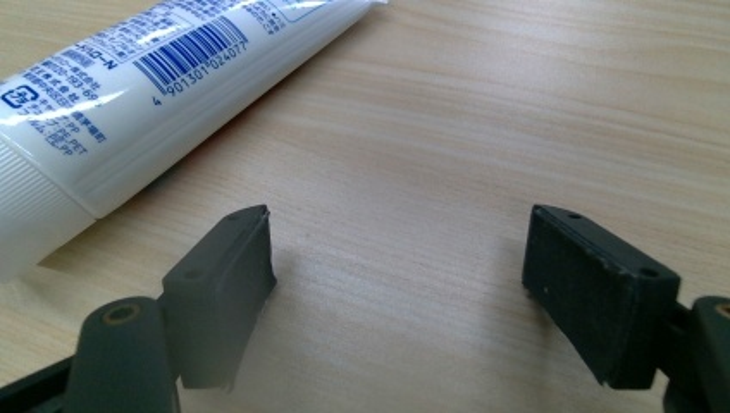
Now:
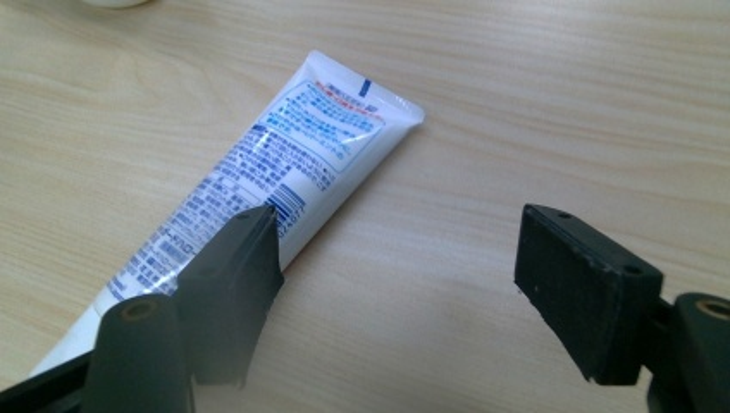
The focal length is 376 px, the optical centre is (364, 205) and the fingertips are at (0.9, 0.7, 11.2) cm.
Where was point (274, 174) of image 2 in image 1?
[214, 8]
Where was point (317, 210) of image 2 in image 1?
[262, 55]
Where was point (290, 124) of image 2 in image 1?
out of view
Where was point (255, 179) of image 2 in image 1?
[191, 10]
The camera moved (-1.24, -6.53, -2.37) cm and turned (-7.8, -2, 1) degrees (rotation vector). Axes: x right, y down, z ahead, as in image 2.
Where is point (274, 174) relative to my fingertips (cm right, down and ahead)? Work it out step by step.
In image 1: (214, 8)
Lens distortion: small
With the camera's turn undone = (214, 8) rotated by (7.8, 2, -1) degrees = (213, -56)
Shift in y = -56 - 174 = -230 px
Pixels from centre = -56 - 205 = -261 px
Depth = (focal length * move down - pixels from centre * move ahead) / shift = (376 * (-6.53) - (-261) * (-2.37)) / (-230) = (-2455.28 - 618.57) / (-230) = -3073.85 / (-230) = 13.4 cm
Right of the camera = (x - centre x) * depth / focal length = (274 - 364) * 13.4 / 376 = -3.2 cm
Down from the camera = (y - centre y) * depth / focal length = (174 - 205) * 13.4 / 376 = -1.1 cm
From the fingertips = (right, down, depth) - fingertips = (-3.2, -1.1, 13.4) - (0.9, 0.7, 11.2) = (-4.1, -1.8, 2.2) cm
Would closing now pinch that exact spot? no
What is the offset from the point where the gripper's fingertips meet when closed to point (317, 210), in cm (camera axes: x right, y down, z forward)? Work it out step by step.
In image 1: (262, 55)
Lens distortion: small
With the camera's turn undone = (262, 55) rotated by (7.8, 2, -1) degrees = (266, -5)
Shift in y = -5 - 210 = -215 px
Pixels from centre = -5 - 205 = -210 px
Depth = (focal length * move down - pixels from centre * move ahead) / shift = (376 * (-6.53) - (-210) * (-2.37)) / (-215) = (-2455.28 - 497.7) / (-215) = -2952.98 / (-215) = 13.7 cm
Right of the camera = (x - centre x) * depth / focal length = (317 - 364) * 13.7 / 376 = -1.7 cm
Down from the camera = (y - centre y) * depth / focal length = (210 - 205) * 13.7 / 376 = 0.2 cm
From the fingertips = (right, down, depth) - fingertips = (-1.7, 0.2, 13.7) - (0.9, 0.7, 11.2) = (-2.6, -0.5, 2.5) cm
Would closing now pinch that exact spot? no
